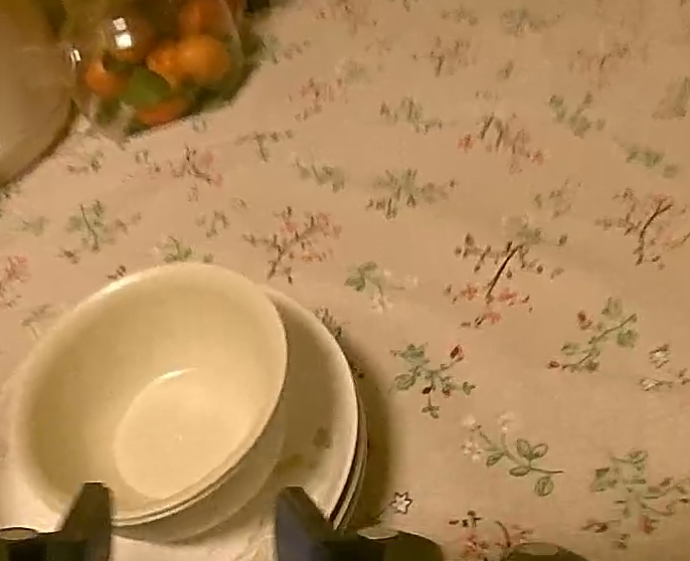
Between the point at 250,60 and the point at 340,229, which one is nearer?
the point at 340,229

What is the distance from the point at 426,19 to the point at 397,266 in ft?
0.864

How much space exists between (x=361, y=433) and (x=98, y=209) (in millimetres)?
267

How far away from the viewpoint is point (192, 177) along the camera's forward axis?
471 millimetres

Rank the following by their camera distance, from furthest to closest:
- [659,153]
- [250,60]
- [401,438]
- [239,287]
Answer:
[250,60], [659,153], [401,438], [239,287]

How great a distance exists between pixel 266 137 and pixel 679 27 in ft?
1.084

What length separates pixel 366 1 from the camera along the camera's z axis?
1.943 ft

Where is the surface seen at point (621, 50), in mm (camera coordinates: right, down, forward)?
(207, -166, 494)

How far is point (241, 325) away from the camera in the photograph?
0.297 metres

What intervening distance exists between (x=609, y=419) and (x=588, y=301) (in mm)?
67

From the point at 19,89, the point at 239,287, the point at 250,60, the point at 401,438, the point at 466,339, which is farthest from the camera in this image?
the point at 250,60

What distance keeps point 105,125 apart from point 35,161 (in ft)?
0.213

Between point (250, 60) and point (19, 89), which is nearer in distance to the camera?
point (19, 89)

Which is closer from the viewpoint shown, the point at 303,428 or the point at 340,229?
the point at 303,428

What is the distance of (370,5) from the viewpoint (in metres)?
0.587

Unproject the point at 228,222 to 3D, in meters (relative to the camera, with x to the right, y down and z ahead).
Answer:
(-0.069, -0.035, 0.437)

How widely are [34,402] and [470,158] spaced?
0.941ft

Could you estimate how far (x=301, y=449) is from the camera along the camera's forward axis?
29.2 cm

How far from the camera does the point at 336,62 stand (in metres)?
0.539

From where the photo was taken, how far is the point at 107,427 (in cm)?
30.3

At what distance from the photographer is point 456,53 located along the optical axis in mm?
524

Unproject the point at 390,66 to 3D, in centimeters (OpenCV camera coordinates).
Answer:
(3.7, -15.6, 52.5)

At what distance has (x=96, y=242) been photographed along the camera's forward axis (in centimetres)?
45.4
